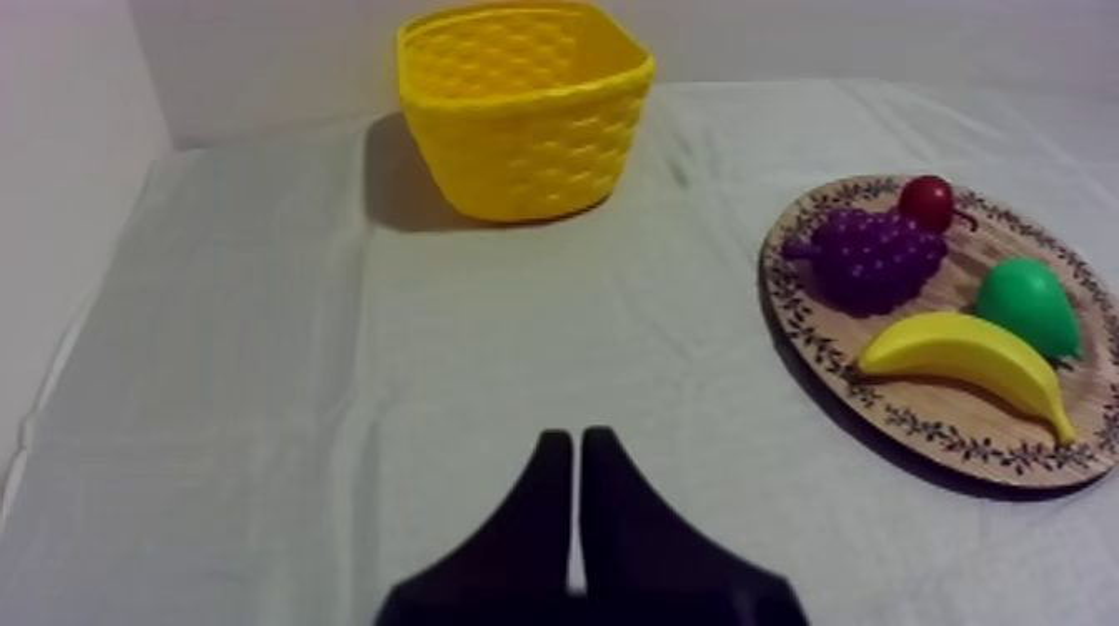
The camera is 11.4 inches above the tabletop.
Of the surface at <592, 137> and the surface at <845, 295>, the surface at <845, 295> is lower.
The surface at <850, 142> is 0.0 inches above the tabletop.
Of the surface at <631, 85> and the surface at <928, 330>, the surface at <631, 85> is higher.
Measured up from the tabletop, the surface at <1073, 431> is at 0.7 inches.
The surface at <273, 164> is 0.0 inches above the tabletop.
